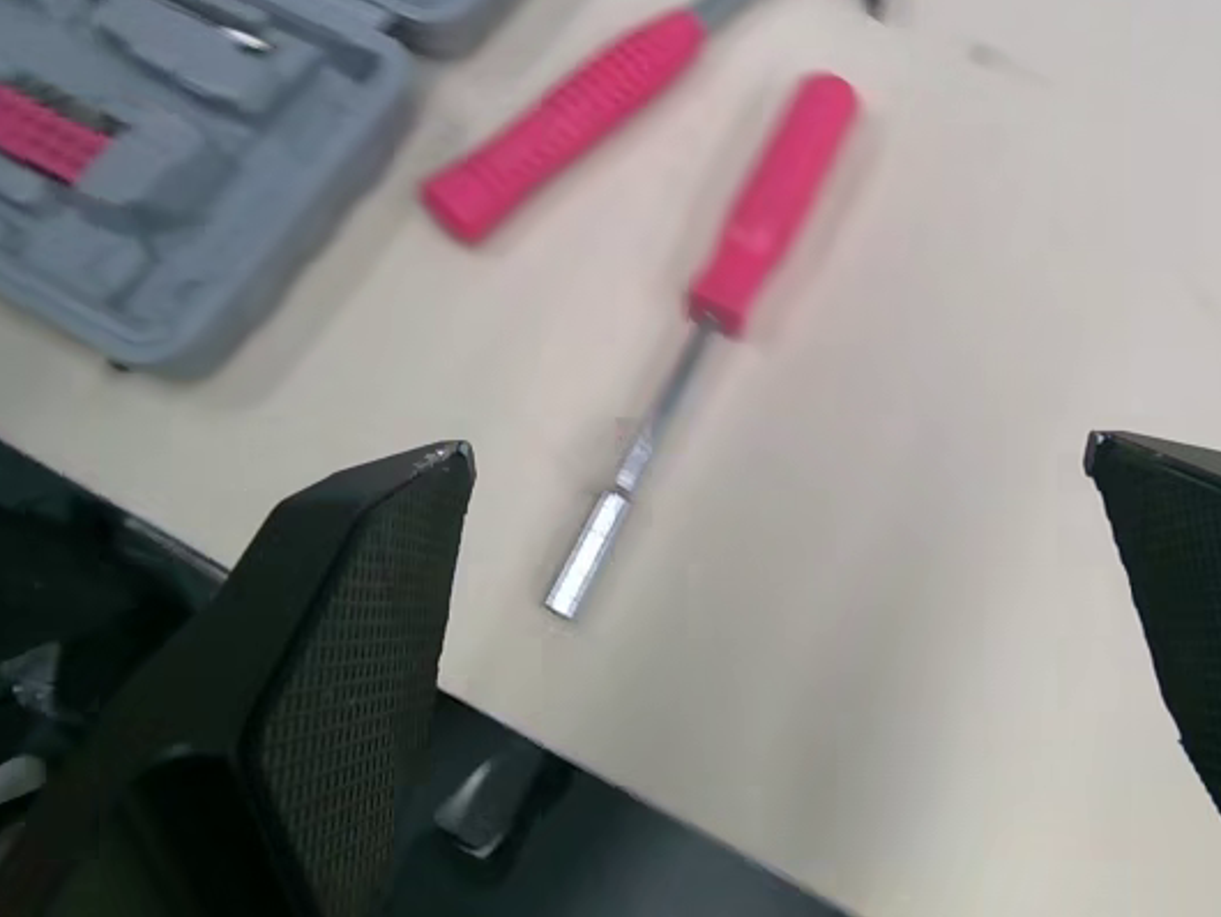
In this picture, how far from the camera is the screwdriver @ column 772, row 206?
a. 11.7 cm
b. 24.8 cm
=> b
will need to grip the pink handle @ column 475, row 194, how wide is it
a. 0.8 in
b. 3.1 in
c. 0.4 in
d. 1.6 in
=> a
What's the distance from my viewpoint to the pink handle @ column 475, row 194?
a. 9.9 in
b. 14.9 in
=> a
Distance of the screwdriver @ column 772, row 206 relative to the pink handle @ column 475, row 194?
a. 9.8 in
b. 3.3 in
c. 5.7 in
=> b
